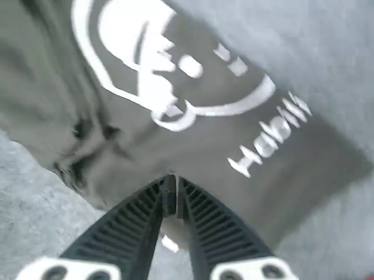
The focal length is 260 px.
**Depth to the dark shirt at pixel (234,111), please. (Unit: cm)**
18.7 cm

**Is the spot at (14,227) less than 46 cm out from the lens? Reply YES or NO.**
YES

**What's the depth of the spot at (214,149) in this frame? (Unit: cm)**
19.7 cm

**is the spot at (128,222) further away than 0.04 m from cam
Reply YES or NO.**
YES

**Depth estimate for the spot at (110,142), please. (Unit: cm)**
19.3 cm

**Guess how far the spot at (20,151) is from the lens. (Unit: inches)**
7.7 in

